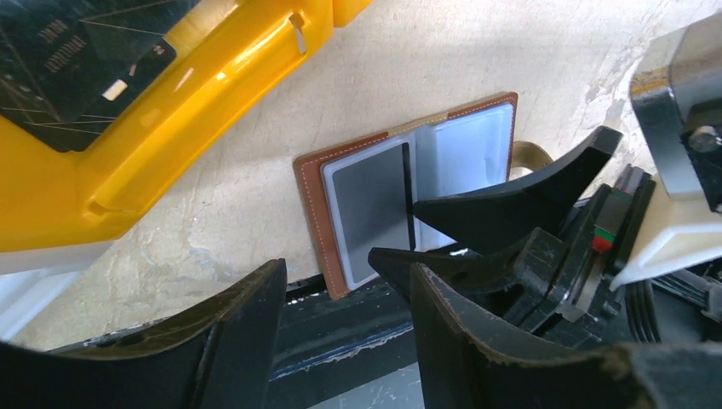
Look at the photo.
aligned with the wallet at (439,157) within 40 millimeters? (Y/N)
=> N
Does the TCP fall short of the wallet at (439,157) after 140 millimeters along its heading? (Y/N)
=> N
